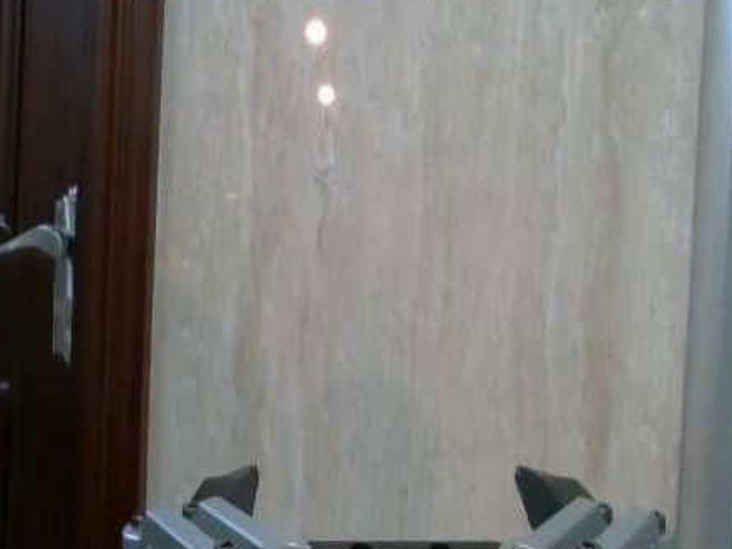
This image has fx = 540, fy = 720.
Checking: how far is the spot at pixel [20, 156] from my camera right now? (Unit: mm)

601 mm

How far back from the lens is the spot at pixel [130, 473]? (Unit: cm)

48.1 cm

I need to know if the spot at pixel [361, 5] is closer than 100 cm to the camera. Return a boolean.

true

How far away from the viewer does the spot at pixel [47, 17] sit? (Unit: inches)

23.8 in

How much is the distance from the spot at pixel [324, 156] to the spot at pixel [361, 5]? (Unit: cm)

11.4 cm

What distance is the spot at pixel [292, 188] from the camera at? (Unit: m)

0.515 m

